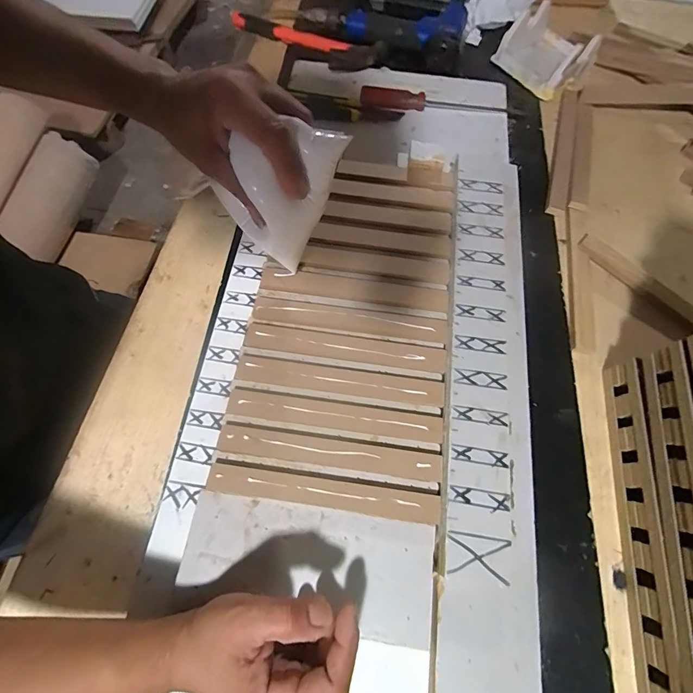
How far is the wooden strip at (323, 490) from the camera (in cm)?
28.7
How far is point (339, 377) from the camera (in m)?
0.318
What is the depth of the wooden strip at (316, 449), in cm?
29.6
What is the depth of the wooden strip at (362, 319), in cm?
34.2
